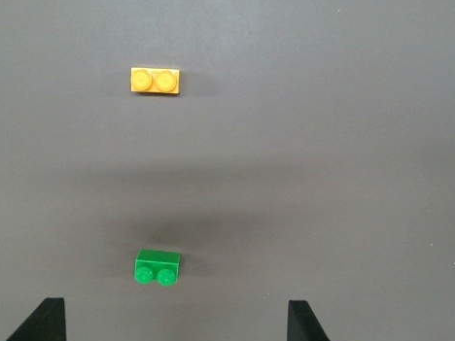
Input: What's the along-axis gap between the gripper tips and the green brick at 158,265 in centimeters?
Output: roughly 37.2 centimetres
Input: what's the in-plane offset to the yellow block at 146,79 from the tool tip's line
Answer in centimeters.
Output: left 6.2 centimetres, then up 14.5 centimetres
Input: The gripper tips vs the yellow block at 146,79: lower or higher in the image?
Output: lower
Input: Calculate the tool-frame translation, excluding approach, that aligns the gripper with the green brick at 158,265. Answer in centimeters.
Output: left 5.3 centimetres, then down 11.6 centimetres
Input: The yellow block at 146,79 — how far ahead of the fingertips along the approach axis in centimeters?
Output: roughly 33.4 centimetres
